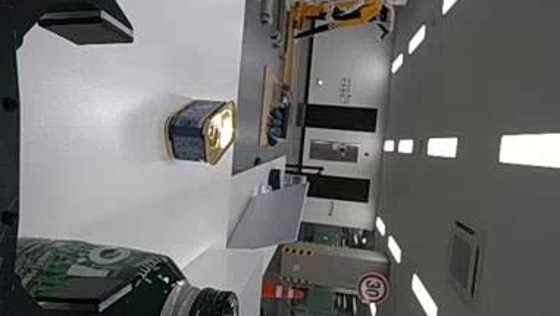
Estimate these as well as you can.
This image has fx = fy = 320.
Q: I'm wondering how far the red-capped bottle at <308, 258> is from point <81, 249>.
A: I can't answer that: there isn't a red-capped bottle in the photo.
